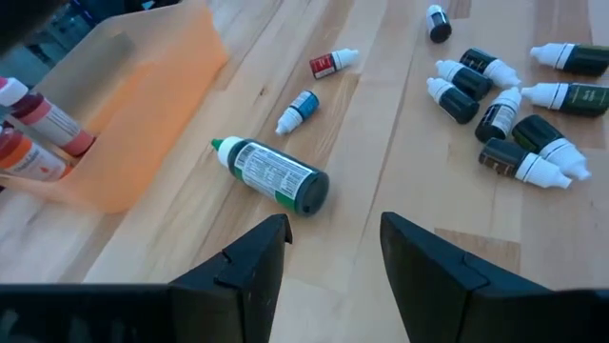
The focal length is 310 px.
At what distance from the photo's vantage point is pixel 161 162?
31.2 cm

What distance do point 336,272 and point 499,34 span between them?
0.831 feet

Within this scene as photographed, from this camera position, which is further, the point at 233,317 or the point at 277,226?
the point at 277,226

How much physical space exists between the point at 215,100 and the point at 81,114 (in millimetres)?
216

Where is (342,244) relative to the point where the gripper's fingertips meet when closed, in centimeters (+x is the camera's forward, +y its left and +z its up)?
(9.7, -1.4, -2.8)

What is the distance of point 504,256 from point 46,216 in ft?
1.36

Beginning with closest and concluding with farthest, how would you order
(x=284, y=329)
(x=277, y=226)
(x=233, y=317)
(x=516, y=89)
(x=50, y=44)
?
(x=233, y=317) → (x=277, y=226) → (x=284, y=329) → (x=516, y=89) → (x=50, y=44)

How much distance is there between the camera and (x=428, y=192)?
209mm

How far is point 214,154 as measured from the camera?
296 mm

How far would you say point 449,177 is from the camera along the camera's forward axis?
8.31 inches

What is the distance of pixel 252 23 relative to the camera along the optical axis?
0.43 meters

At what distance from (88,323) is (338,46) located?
34.5 cm

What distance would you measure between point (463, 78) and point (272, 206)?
178 mm

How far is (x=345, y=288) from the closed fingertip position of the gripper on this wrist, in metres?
0.10

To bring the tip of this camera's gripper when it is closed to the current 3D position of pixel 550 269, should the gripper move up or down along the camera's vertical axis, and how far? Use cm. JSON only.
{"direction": "down", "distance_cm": 3.2}

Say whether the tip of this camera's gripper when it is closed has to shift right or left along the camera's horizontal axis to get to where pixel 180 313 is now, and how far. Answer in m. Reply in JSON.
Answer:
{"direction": "left", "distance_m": 0.026}

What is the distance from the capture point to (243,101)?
330 mm

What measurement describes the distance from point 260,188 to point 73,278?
18.6 centimetres

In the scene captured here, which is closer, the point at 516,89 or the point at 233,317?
the point at 233,317

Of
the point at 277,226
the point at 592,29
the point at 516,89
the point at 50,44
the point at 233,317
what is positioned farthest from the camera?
the point at 50,44

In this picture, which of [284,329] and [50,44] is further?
[50,44]

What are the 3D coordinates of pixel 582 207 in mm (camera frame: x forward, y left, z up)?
(176, -160, -19)

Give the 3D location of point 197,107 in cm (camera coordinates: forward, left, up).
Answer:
(34.5, 12.2, 7.6)

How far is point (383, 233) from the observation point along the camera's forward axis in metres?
0.10

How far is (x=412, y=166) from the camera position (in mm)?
225

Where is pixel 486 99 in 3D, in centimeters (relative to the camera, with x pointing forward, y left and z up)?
(23.6, -13.9, 5.8)

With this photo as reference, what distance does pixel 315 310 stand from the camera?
0.619 ft
